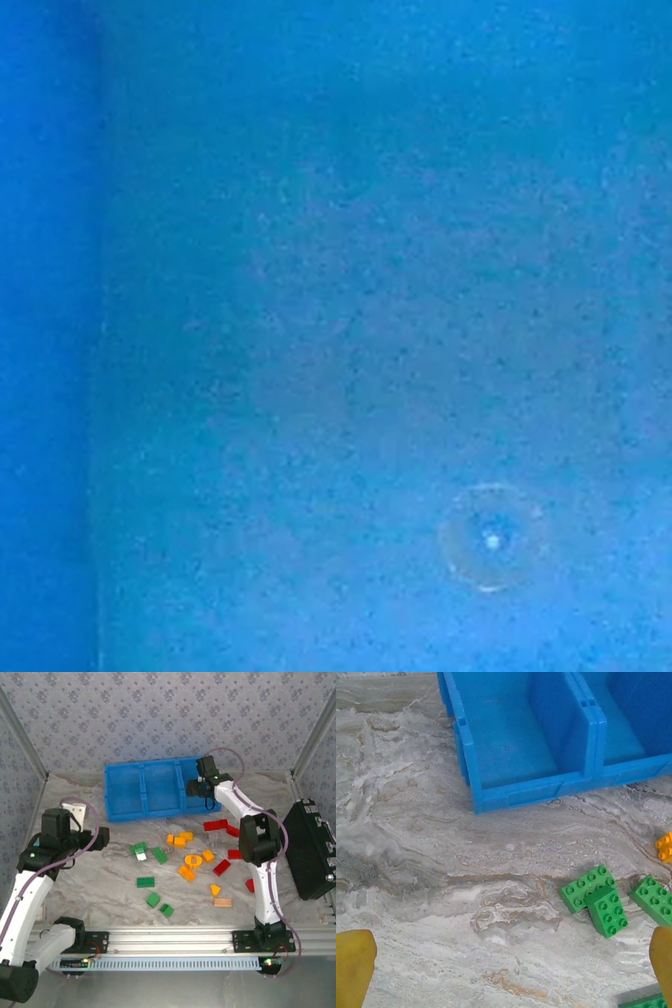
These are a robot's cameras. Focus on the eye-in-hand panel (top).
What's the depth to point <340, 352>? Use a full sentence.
The scene depth at point <340, 352> is 19.1 centimeters.
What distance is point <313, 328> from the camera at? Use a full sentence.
The photo places point <313, 328> at a depth of 19.3 centimeters.
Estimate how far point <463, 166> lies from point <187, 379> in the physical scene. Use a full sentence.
Measured point to point, point <187, 379> and point <463, 166> are 5.7 centimeters apart.
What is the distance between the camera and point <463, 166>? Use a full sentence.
The estimated depth of point <463, 166> from the camera is 19.6 centimeters.
